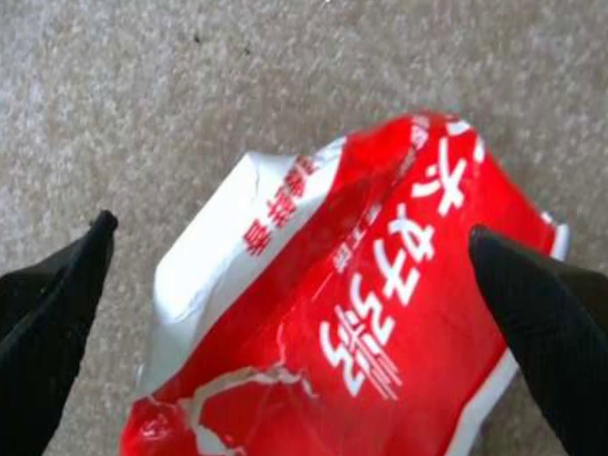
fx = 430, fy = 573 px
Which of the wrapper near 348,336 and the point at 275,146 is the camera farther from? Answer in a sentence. Of the wrapper near 348,336 and the point at 275,146, the more remote from the camera is the point at 275,146.
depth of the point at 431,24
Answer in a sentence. From the lens, the point at 431,24 is about 20.2 cm away.
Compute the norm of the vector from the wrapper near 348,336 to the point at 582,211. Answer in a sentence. Measured in 3D, the distance from the wrapper near 348,336 to the point at 582,211 is 10.7 cm.
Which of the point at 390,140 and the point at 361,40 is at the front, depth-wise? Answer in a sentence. Depth-wise, of the point at 390,140 and the point at 361,40, the nearer is the point at 390,140.
